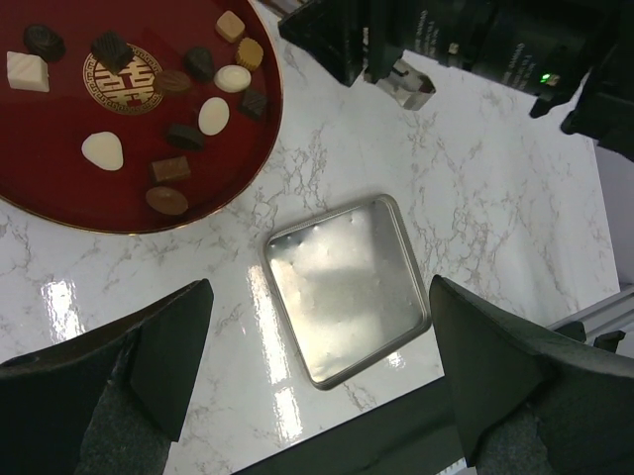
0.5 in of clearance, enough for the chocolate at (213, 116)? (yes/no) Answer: no
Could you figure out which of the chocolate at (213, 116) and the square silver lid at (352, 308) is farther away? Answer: the square silver lid
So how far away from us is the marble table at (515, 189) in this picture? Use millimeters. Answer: approx. 608 mm
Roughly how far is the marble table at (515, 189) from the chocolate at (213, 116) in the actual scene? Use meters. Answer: approx. 0.471 m
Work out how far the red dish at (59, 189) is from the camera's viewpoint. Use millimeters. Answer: approx. 336 mm
